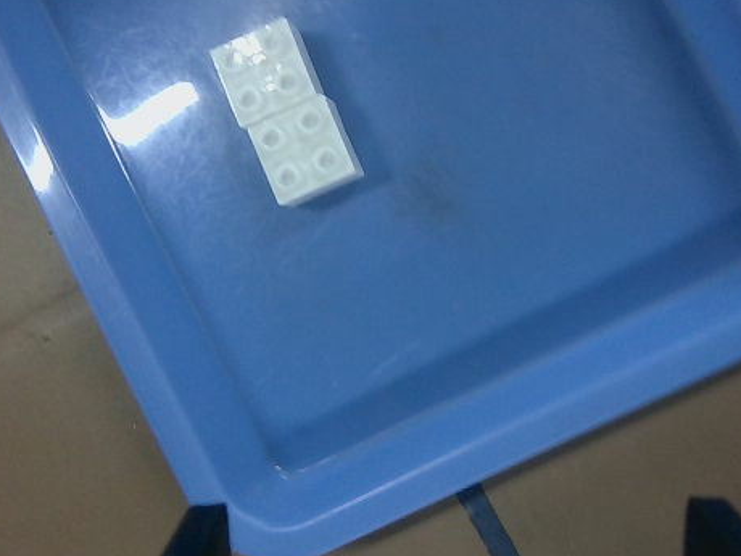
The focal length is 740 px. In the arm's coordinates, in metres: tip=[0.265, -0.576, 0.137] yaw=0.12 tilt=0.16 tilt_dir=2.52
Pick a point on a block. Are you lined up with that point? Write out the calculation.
Block: pixel (303, 147)
Spot straight below the gripper: (469, 408)
Offset right in the image ~ -0.059 m
Offset up in the image ~ 0.098 m
Image right, in the arm's axes = (cos(yaw), sin(yaw)) = (cos(0.12), sin(0.12)) = (0.993, 0.120)
Image up, in the arm's axes = (-sin(yaw), cos(yaw)) = (-0.120, 0.993)
Move = offset right * image right + offset up * image up = -0.059 * (0.993, 0.120) + 0.098 * (-0.120, 0.993) = (-0.070, 0.090) m
New position = tip + move = (0.265, -0.576) + (-0.070, 0.090) = (0.195, -0.486) m
Distance to move = sqrt((-0.070)**2 + 0.090**2) = 0.114 m
Lined up (within 0.02 m)? 0.114 >= 0.02, so no
